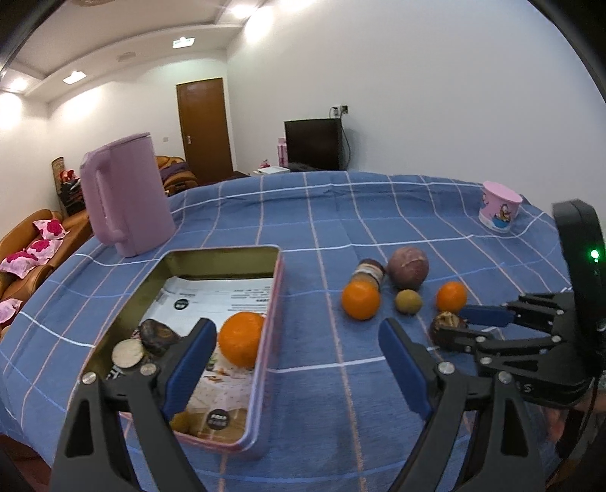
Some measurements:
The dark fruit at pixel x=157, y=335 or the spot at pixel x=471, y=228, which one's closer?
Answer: dark fruit at pixel x=157, y=335
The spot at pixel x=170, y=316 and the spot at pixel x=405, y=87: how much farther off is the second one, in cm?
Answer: 75
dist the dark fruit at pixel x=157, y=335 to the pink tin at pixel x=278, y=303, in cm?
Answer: 12
